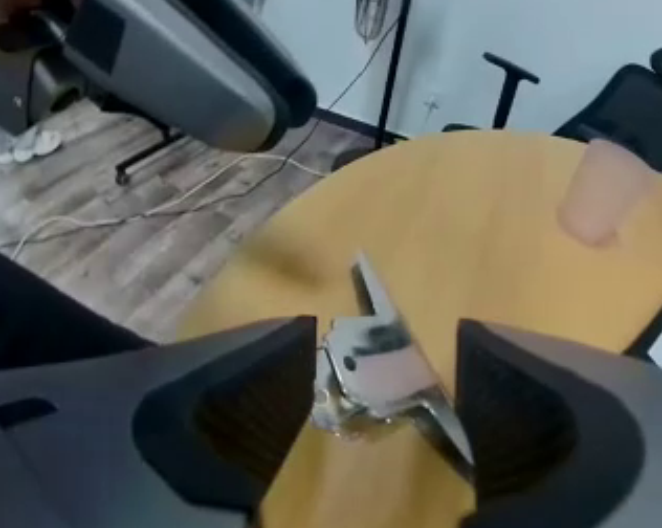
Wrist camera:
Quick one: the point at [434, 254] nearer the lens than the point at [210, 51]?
Nope.

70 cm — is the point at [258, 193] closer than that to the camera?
Nope.

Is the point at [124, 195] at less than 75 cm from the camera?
Nope.

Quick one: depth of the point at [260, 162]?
150.0 cm.

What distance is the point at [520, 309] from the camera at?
23.5 cm.

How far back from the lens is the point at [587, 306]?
23.4 cm.

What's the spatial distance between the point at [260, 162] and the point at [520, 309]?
146.1 cm.

